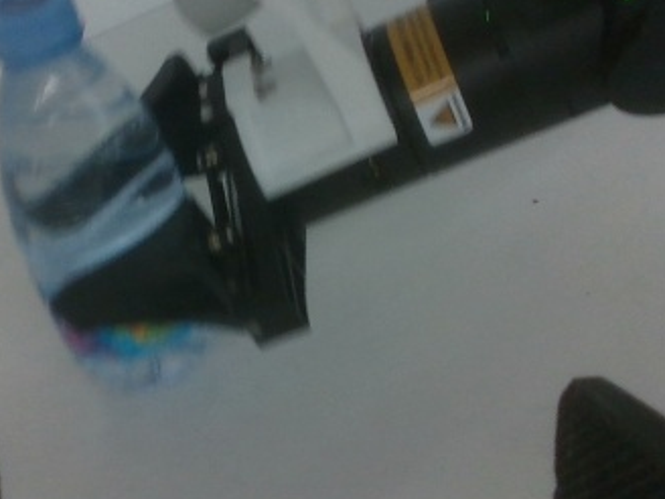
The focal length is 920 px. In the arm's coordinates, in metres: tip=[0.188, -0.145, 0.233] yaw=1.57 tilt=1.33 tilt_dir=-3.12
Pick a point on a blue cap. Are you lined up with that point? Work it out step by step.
Blue cap: pixel (27, 15)
Where the gripper would land, going straight down: below the image
Gap right in the image ≈ -0.074 m
Gap up in the image ≈ 0.186 m
Image right, in the arm's axes = (cos(yaw), sin(yaw)) = (cos(1.57), sin(1.57)) = (0.001, 1.000)
Image up, in the arm's axes = (-sin(yaw), cos(yaw)) = (-1.000, 0.001)
Move = gap right × image right + gap up × image up = -0.074 × (0.001, 1.000) + 0.186 × (-1.000, 0.001) = (-0.186, -0.074) m
New position = tip + move = (0.188, -0.145) + (-0.186, -0.074) = (0.002, -0.219) m
Distance to move = √((-0.186)² + (-0.074)²) = 0.200 m
Lined up (within 0.02 m)? 0.200 ≥ 0.02, so no
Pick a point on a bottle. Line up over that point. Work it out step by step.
Bottle: pixel (90, 179)
Where the gripper would land, going straight down: below the image
Gap right in the image ≈ -0.063 m
Gap up in the image ≈ 0.164 m
Image right, in the arm's axes = (cos(yaw), sin(yaw)) = (cos(1.57), sin(1.57)) = (0.001, 1.000)
Image up, in the arm's axes = (-sin(yaw), cos(yaw)) = (-1.000, 0.001)
Move = gap right × image right + gap up × image up = -0.063 × (0.001, 1.000) + 0.164 × (-1.000, 0.001) = (-0.164, -0.063) m
New position = tip + move = (0.188, -0.145) + (-0.164, -0.063) = (0.024, -0.208) m
Distance to move = √((-0.164)² + (-0.063)²) = 0.176 m
Lined up before moving (within 0.02 m)? 0.176 ≥ 0.02, so no
